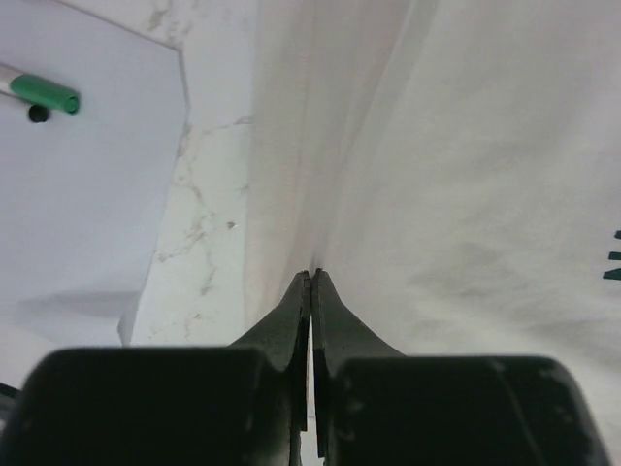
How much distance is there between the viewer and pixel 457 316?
8.25 inches

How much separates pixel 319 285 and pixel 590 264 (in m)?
0.151

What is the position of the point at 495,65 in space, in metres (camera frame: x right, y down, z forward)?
(0.080, -0.076, 0.169)

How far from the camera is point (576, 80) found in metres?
0.166

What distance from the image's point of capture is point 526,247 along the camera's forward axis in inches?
7.56

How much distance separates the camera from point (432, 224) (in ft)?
0.642

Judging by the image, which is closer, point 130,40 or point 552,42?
point 552,42

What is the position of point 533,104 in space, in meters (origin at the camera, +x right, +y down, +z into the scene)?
(0.099, -0.059, 0.171)

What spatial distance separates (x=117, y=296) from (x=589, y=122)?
0.272m

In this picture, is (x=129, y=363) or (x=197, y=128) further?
(x=197, y=128)

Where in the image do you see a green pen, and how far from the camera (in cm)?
(43, 94), 19.5 cm

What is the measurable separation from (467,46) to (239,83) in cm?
10.8

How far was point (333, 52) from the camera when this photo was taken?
17.7 cm

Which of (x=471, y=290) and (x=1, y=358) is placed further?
(x=1, y=358)

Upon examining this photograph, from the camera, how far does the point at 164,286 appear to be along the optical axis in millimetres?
234

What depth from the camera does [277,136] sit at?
7.63 inches

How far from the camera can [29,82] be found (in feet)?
0.643

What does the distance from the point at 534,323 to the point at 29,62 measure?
0.305 m
